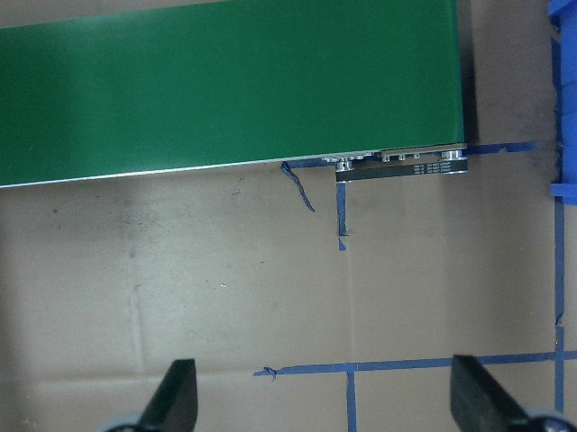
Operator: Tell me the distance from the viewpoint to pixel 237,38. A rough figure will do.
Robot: about 0.39m
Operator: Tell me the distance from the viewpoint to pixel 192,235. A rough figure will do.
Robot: about 0.48m
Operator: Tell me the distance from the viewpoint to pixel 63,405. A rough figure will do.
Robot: about 0.51m
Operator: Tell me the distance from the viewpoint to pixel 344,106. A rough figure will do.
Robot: about 0.39m
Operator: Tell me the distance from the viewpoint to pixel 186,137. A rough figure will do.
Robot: about 0.40m
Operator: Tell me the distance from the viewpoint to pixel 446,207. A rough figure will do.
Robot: about 0.47m
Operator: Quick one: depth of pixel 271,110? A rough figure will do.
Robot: about 0.39m
